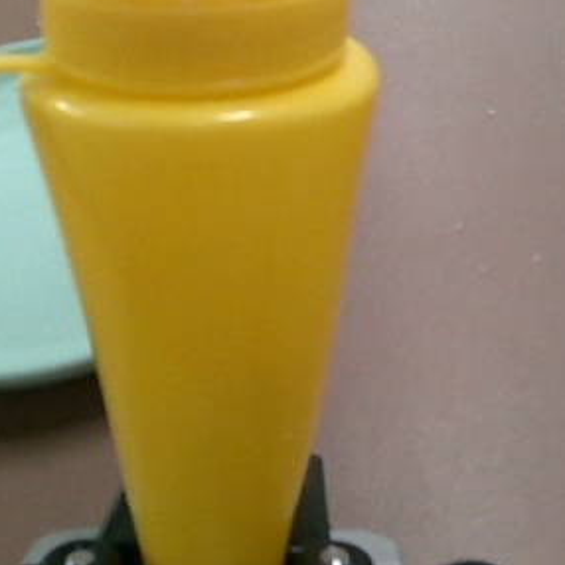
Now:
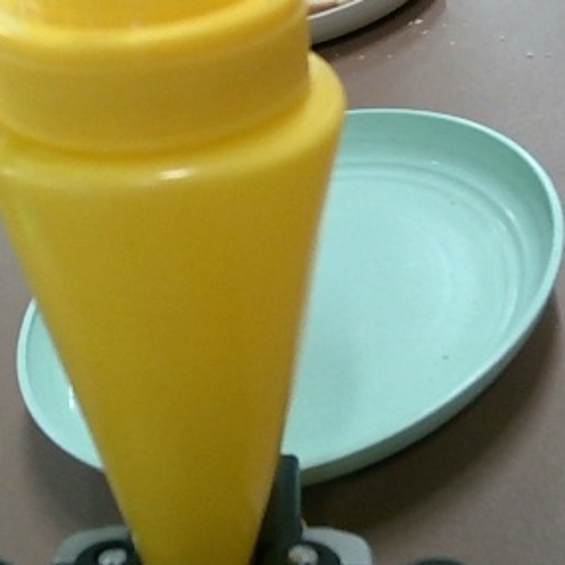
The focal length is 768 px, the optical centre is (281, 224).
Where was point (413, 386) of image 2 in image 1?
hidden
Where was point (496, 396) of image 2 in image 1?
hidden
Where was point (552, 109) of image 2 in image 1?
hidden
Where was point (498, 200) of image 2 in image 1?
hidden
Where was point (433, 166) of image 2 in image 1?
hidden
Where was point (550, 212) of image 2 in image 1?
hidden
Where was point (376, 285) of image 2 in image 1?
hidden
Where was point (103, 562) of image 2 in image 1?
on the gripper
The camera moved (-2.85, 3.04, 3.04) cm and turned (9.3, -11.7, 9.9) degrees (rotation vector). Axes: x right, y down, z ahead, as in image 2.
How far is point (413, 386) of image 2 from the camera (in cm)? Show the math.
Match in image 1: hidden, so can't triangulate
Depth by eye ≈ 23.1 cm
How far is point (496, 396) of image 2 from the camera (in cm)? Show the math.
Match in image 1: hidden, so can't triangulate
Depth by eye ≈ 22.8 cm
